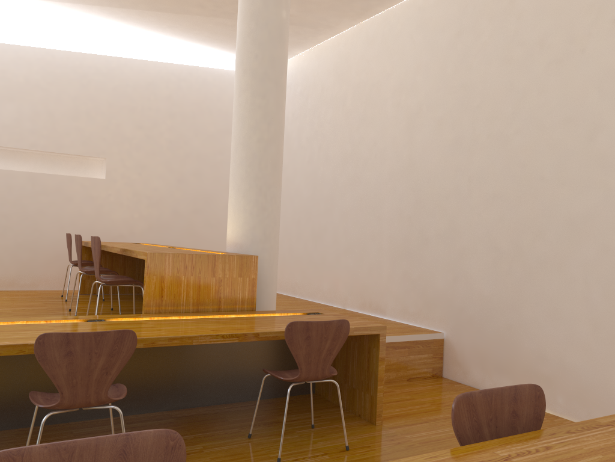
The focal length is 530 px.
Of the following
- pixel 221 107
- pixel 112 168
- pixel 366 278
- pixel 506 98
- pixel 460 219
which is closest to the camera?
pixel 506 98

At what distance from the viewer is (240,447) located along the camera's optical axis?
110 inches

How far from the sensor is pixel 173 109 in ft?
23.2

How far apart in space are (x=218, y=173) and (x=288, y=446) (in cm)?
506

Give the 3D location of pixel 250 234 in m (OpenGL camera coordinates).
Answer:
(-0.45, -0.03, -4.16)

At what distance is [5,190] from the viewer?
6108 mm

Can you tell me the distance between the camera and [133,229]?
682 cm

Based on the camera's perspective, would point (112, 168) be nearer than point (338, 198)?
No

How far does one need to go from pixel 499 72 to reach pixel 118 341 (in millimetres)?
3469

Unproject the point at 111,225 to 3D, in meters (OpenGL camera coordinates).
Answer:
(-2.46, 0.07, -6.69)

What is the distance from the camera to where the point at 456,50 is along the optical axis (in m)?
4.60

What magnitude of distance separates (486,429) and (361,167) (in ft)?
14.4

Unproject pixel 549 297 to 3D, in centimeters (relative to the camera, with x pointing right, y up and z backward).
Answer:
(168, -46, -371)

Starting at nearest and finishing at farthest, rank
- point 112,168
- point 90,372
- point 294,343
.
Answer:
point 90,372
point 294,343
point 112,168

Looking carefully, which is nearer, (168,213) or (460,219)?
(460,219)

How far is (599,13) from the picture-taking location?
3.49 m

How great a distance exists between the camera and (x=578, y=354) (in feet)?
11.5

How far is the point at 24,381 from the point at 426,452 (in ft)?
7.32

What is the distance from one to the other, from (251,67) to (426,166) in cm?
180

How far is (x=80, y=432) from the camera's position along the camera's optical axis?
9.55ft

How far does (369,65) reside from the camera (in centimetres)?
570

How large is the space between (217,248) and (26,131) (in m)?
2.73
